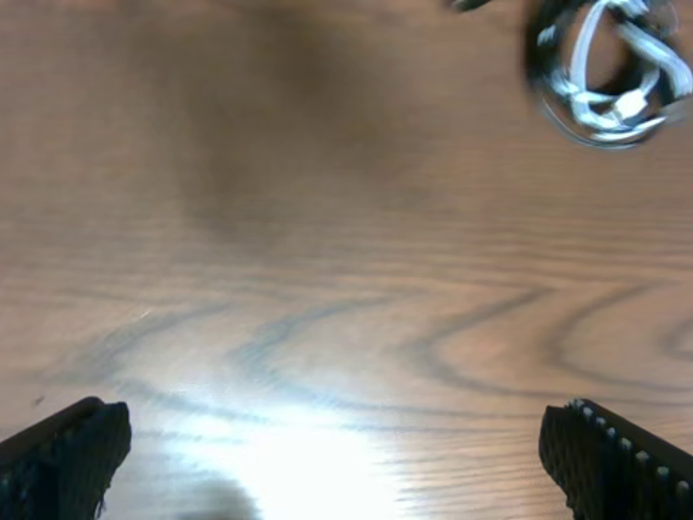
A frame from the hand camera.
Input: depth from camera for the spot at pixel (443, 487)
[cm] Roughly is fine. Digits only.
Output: 31
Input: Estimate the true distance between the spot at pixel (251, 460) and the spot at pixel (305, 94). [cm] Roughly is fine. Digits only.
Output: 23
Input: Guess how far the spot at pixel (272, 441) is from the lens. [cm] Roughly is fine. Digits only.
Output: 29
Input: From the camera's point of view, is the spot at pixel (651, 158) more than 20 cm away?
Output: yes
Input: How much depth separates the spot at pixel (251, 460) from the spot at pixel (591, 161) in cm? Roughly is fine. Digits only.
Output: 5
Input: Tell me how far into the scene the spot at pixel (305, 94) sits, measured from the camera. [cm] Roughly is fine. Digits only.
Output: 30
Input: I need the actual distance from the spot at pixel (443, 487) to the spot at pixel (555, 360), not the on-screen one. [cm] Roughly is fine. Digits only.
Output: 12
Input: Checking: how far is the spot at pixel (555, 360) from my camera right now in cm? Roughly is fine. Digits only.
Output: 33
